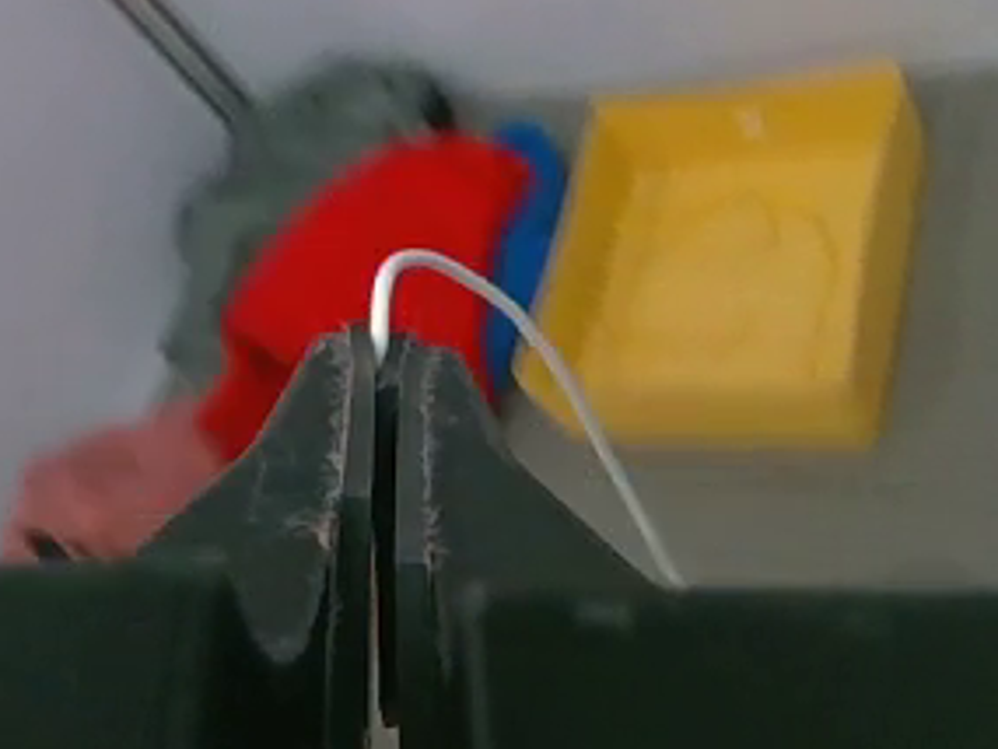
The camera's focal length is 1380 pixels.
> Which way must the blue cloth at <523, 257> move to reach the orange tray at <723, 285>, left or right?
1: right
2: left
1: right
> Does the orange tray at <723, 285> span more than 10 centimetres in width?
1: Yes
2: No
1: Yes
